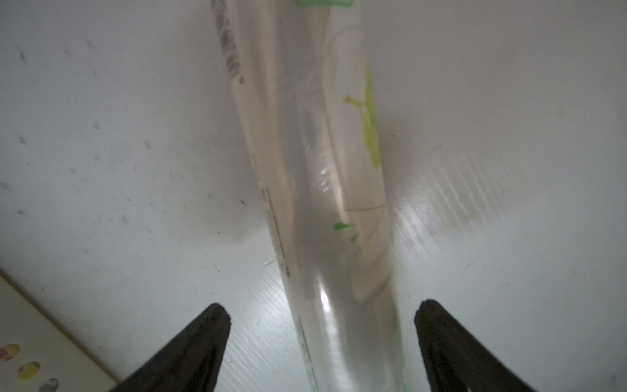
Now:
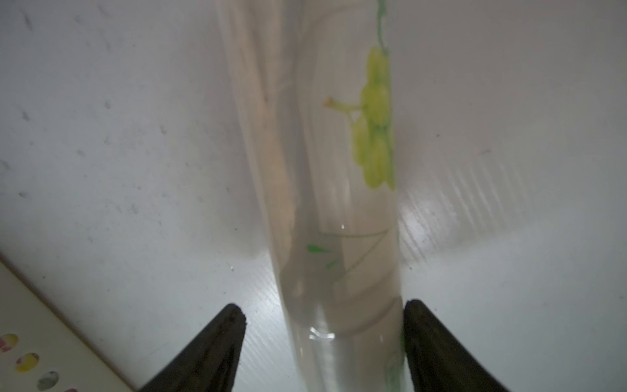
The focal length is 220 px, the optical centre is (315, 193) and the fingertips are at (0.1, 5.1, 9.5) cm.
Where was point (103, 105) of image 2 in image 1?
[92, 126]
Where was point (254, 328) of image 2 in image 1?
[243, 326]
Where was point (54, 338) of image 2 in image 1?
[53, 347]
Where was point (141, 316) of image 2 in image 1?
[136, 321]
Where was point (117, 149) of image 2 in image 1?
[107, 165]
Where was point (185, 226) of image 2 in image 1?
[172, 232]
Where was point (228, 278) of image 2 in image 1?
[215, 279]
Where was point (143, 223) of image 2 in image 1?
[133, 232]
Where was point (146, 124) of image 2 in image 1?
[132, 141]
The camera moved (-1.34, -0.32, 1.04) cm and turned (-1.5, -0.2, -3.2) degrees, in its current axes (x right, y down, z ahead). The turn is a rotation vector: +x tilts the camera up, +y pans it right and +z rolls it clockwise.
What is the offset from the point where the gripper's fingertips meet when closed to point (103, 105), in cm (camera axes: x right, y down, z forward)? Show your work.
Same point in image 1: (92, 126)
Lens distortion: small
With the camera's turn undone = (92, 126) rotated by (1.5, 0.2, 3.2) degrees = (96, 107)
Parallax in x = 96 - 103 = -7 px, too small to triangulate
Estimated depth ≈ 10.0 cm
Right of the camera ≈ -9.7 cm
Down from the camera ≈ -3.7 cm
Offset = (right, down, depth) - fingertips = (-9.7, -3.7, 10.0) - (0.1, 5.1, 9.5) = (-9.8, -8.8, 0.5) cm
Between the fingers? no
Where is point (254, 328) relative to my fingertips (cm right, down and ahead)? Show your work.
Same point in image 1: (243, 326)
Lens distortion: small
With the camera's turn undone = (243, 326) rotated by (1.5, 0.2, 3.2) degrees = (238, 314)
Parallax in x = 238 - 254 = -16 px
Pixels from centre = 238 - 315 = -77 px
Depth = (focal length · move right - pixels from centre · move ahead) / parallax = (220 · (-1.34) - (-77) · 1.04) / (-16) = (-294.8 - (-80.08)) / (-16) = -214.72 / (-16) = 13.4 cm
Right of the camera ≈ -3.7 cm
Down from the camera ≈ 7.7 cm
Offset = (right, down, depth) - fingertips = (-3.7, 7.7, 13.4) - (0.1, 5.1, 9.5) = (-3.8, 2.6, 3.9) cm
Between the fingers? no
